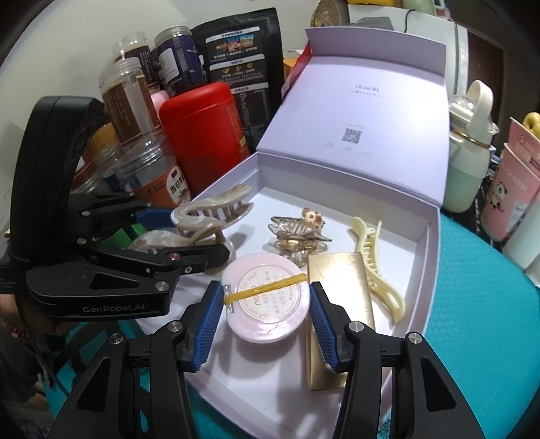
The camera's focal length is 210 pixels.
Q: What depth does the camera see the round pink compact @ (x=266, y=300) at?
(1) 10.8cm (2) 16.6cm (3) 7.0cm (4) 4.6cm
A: (1)
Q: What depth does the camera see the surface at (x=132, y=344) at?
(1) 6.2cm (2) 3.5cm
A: (1)
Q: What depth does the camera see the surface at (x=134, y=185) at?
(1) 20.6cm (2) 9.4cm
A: (1)
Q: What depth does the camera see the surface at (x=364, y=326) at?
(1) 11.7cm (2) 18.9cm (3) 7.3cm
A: (3)
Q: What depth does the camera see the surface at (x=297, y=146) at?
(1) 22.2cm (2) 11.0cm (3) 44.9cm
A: (1)
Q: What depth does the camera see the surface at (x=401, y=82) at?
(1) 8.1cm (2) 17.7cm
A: (2)
